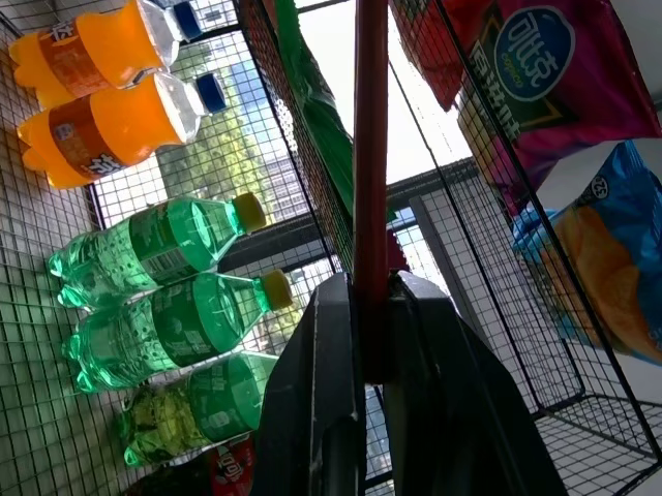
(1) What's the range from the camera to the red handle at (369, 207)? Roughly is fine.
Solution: Approx. 0.08 meters.
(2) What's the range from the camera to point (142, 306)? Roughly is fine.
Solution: Approx. 0.28 meters.
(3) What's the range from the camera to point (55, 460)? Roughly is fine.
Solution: Approx. 0.24 meters.
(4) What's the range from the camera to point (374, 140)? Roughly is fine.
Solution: Approx. 0.08 meters.
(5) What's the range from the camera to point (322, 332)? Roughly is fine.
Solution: Approx. 0.07 meters.
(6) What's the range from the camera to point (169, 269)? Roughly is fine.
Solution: Approx. 0.29 meters.
